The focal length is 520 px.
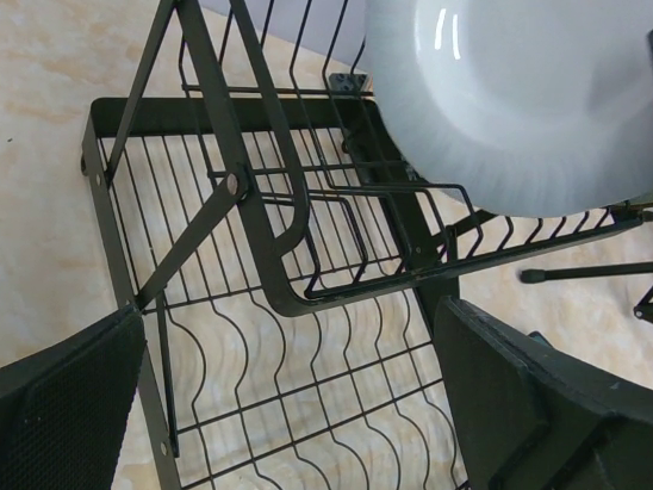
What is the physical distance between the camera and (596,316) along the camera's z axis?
2.276 feet

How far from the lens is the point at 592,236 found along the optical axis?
0.304m

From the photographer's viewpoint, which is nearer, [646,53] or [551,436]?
[551,436]

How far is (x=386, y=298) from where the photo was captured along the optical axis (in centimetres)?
50.0

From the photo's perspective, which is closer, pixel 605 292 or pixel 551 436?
pixel 551 436

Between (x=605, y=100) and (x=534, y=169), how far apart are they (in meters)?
0.040

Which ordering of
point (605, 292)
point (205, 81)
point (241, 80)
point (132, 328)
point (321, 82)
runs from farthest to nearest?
point (605, 292) → point (321, 82) → point (241, 80) → point (205, 81) → point (132, 328)

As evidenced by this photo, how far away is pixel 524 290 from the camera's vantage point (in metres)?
0.640

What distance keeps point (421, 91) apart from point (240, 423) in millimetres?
267

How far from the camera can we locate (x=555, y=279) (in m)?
0.625

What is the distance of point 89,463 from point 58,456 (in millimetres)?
16

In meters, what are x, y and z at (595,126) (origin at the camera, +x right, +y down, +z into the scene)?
(0.116, -0.051, 0.230)

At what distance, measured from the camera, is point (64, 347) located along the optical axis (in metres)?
0.102

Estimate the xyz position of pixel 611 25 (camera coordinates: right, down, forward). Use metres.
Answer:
(0.120, -0.092, 0.222)

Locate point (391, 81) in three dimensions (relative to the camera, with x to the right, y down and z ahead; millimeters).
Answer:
(35, -89, 282)

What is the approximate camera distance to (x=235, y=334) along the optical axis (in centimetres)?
40.7

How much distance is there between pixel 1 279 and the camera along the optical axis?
354 mm

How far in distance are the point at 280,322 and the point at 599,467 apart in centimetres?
36.6

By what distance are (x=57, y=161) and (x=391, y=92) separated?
0.925 ft

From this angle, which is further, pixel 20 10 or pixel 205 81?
pixel 20 10

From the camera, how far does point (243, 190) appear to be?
0.192m

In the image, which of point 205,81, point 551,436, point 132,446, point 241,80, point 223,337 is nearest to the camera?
point 551,436

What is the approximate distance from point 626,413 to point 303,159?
471 mm
